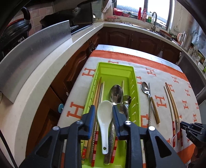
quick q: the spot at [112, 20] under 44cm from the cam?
Nope.

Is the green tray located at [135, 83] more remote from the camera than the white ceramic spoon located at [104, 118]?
Yep.

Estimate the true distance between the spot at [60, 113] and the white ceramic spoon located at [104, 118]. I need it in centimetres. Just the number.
18.7

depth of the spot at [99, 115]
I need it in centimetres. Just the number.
17.2

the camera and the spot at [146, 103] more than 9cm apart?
Yep.

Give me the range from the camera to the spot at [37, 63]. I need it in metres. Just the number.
0.156

